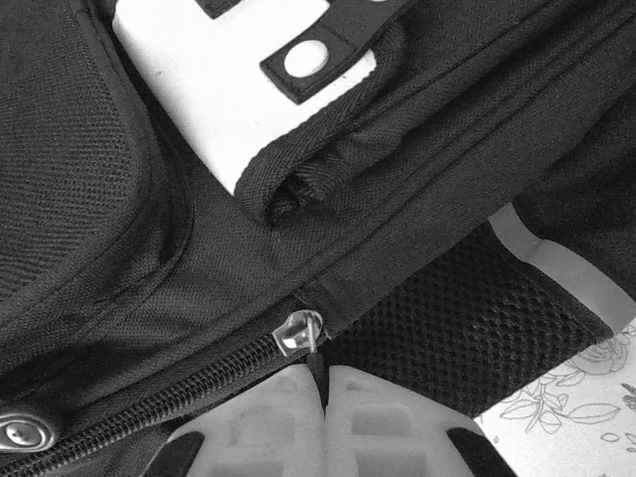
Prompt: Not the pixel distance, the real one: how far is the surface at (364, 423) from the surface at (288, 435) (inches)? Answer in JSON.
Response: {"result_in": 0.5}

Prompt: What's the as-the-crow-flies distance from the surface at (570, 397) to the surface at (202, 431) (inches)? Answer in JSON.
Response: {"result_in": 7.3}

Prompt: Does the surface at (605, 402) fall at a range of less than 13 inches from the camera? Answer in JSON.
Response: {"result": true}

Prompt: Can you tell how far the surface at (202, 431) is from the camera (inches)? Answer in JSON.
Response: {"result_in": 2.5}

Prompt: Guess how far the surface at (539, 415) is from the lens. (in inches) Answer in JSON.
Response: {"result_in": 7.3}

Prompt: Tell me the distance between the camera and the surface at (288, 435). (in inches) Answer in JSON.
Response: {"result_in": 2.7}

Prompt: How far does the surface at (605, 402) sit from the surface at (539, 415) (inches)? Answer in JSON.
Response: {"result_in": 1.1}

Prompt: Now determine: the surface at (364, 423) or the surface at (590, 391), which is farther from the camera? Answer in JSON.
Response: {"result": "surface at (590, 391)"}

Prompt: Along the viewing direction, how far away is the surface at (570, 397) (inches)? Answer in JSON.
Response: {"result_in": 7.1}

